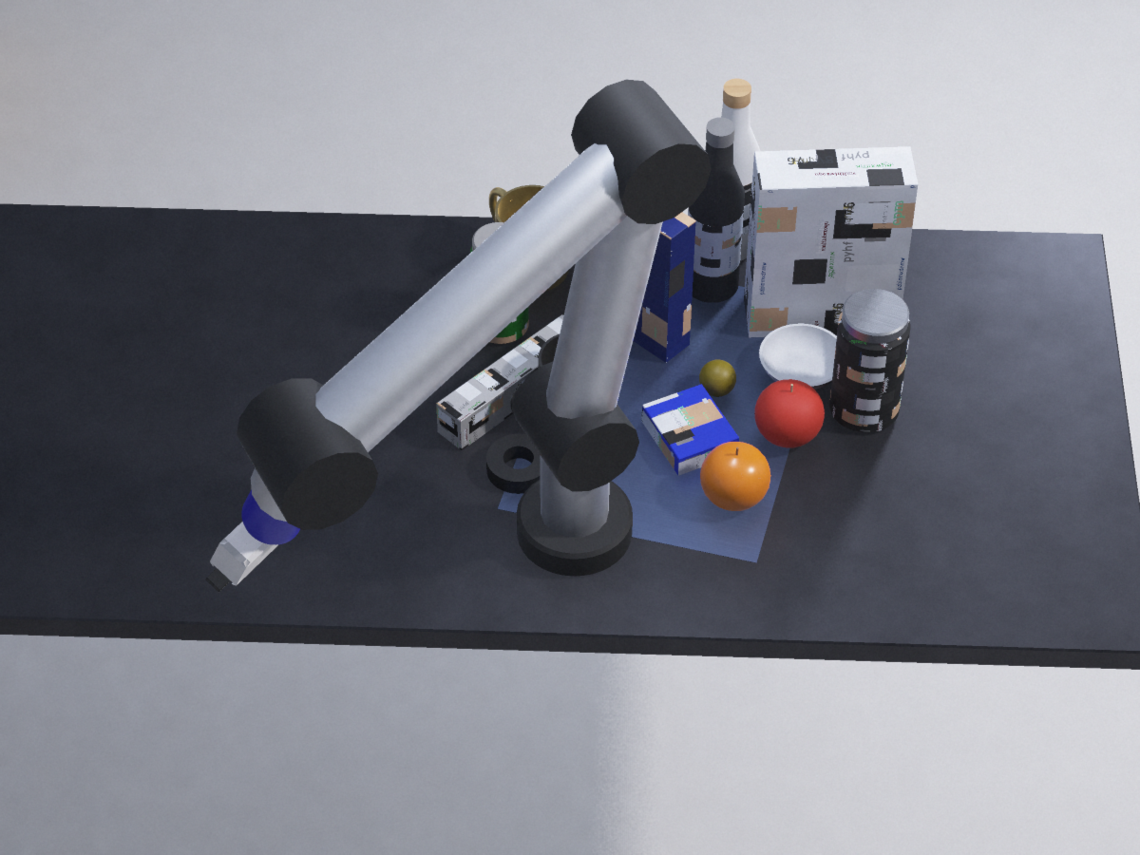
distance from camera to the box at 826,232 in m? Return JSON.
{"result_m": 2.87}

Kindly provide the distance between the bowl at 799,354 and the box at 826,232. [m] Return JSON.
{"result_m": 0.16}

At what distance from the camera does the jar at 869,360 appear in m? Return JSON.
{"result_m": 2.80}

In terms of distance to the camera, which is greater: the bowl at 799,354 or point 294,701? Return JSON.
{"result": "point 294,701"}

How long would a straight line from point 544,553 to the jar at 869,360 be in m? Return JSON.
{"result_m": 0.39}

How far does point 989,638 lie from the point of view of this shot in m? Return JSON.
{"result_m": 2.70}

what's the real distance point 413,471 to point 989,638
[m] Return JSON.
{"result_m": 0.62}

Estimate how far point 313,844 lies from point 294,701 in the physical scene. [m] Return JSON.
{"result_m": 0.23}

